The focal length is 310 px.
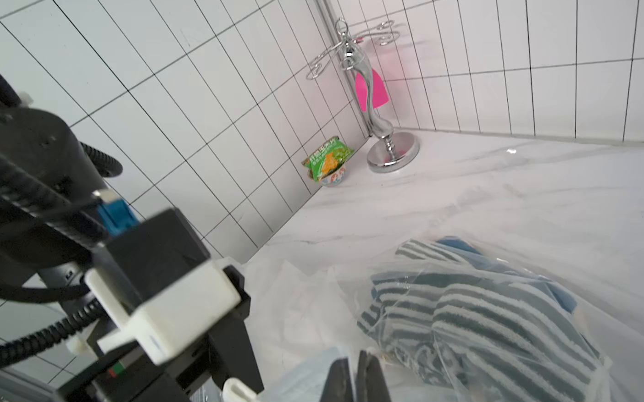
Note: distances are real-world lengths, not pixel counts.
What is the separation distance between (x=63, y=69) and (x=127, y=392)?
26.23 inches

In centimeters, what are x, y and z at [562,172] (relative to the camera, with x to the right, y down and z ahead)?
(45.5, -5.0, 53.6)

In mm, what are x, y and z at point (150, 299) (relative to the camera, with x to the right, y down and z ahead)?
(-59, 32, 115)

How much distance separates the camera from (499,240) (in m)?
0.501

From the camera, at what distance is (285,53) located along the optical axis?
0.852m

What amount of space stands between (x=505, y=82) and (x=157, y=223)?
728 millimetres

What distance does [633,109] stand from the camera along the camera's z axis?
1.556ft

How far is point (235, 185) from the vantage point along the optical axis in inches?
33.07

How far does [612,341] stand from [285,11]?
0.914 meters

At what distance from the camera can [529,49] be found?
557 mm

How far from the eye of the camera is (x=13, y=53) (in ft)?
1.885

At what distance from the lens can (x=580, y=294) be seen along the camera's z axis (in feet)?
1.258

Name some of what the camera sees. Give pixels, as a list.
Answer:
- striped towel (497,328)

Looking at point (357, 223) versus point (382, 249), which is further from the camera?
point (357, 223)

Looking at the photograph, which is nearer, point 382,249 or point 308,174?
point 382,249

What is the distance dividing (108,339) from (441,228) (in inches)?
21.28

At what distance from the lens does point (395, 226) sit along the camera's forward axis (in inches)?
25.57
